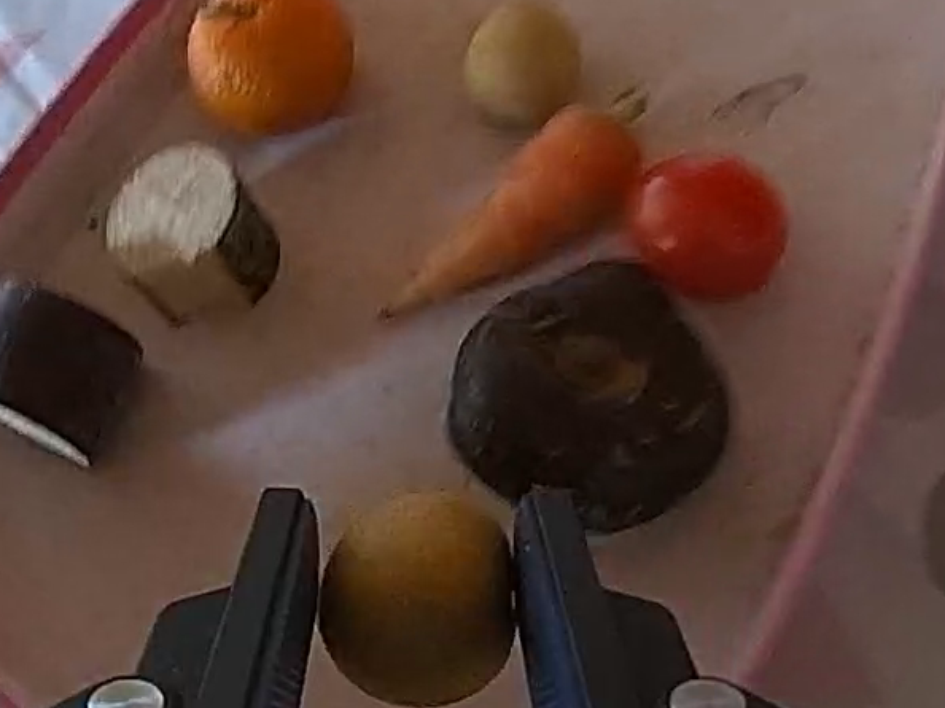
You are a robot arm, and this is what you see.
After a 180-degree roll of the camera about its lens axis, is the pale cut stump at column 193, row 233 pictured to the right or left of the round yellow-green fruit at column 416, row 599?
right
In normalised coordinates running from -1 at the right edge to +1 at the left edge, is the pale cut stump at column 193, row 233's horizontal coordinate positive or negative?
positive
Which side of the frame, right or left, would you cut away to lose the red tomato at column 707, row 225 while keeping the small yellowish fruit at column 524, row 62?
right
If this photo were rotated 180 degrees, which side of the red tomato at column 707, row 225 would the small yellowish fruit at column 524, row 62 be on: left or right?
right
